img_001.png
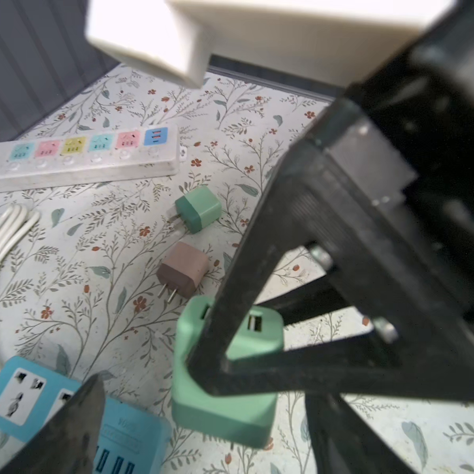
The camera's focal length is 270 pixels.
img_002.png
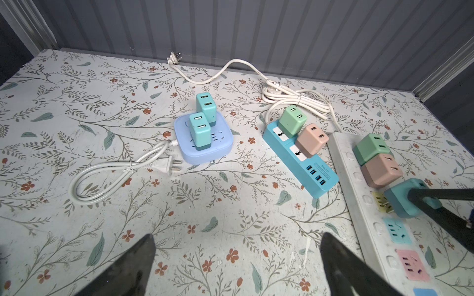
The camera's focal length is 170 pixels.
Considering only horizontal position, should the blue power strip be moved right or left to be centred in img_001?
right

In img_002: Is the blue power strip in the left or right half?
right

